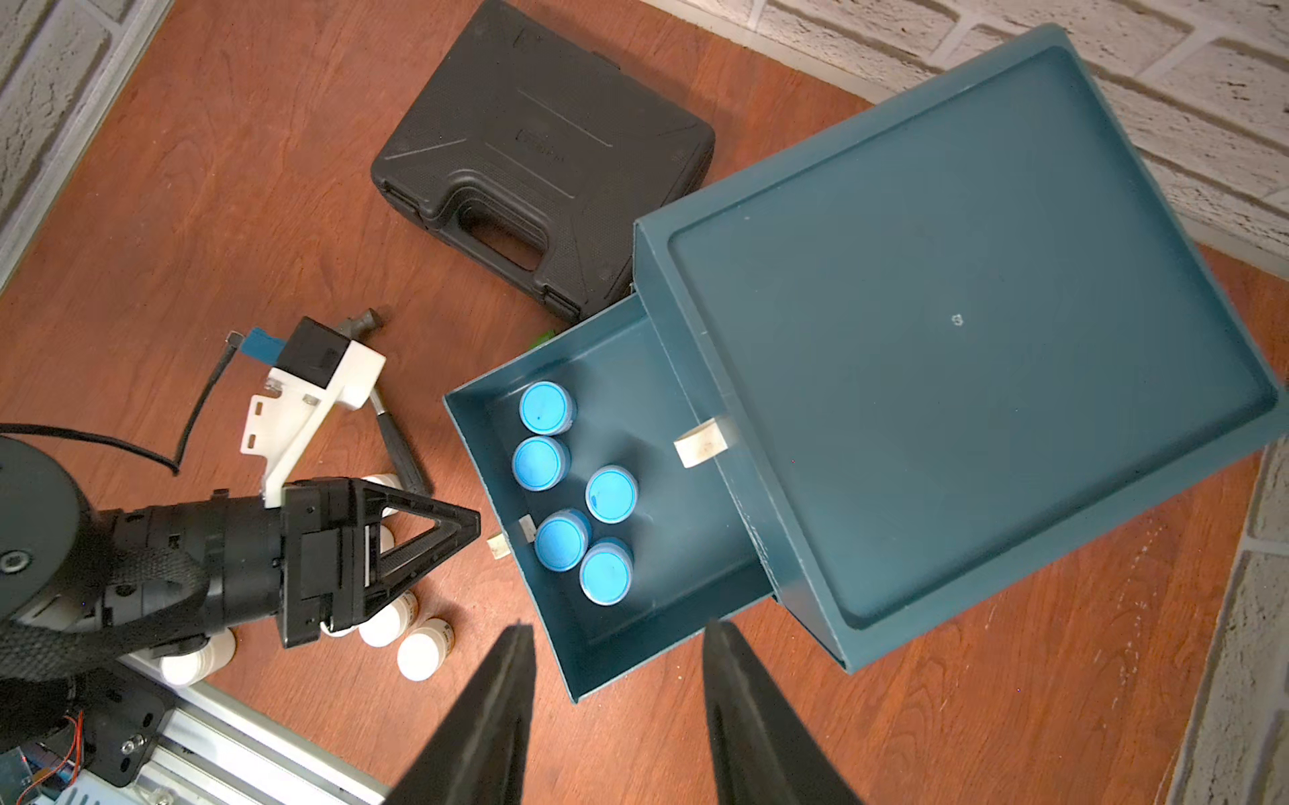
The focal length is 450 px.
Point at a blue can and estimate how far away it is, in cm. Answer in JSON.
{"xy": [606, 563], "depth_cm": 28.9}
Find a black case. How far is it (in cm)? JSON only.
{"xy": [534, 141], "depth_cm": 36.0}
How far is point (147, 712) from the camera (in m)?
0.368
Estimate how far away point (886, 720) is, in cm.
37.5
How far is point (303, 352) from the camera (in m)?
0.251
